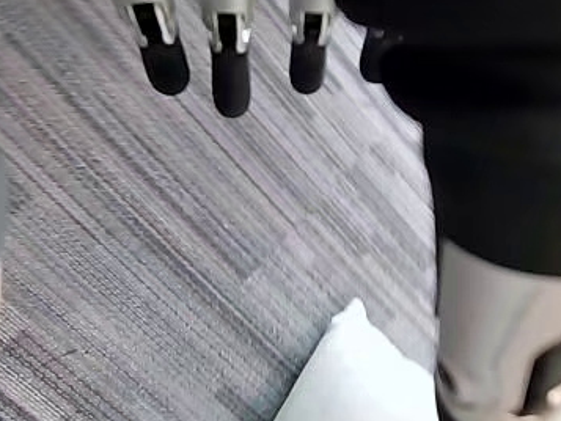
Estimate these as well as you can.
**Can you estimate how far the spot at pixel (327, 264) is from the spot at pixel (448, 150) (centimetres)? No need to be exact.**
62 cm

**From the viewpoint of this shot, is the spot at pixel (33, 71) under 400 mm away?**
no

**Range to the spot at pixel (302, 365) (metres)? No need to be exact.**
It's about 0.64 m away.

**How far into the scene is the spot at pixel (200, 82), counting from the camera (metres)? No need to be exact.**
Estimated at 0.60 m.

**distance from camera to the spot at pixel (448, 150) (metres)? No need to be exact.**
0.06 m or so.

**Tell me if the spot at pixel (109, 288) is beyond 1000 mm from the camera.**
no

